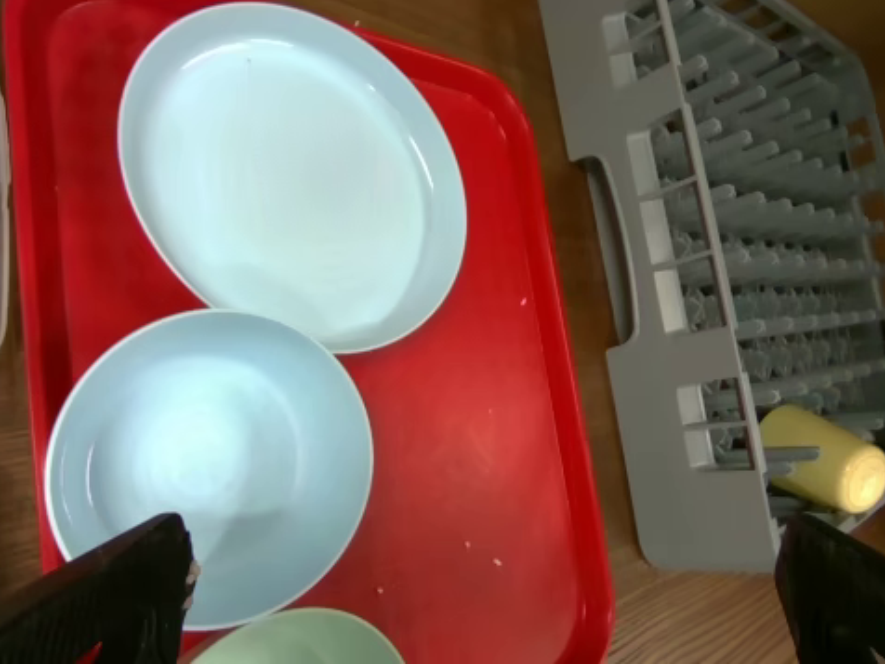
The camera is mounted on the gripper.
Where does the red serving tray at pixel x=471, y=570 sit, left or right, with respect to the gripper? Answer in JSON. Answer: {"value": "left"}
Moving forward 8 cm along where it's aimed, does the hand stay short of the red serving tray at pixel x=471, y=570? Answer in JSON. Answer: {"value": true}
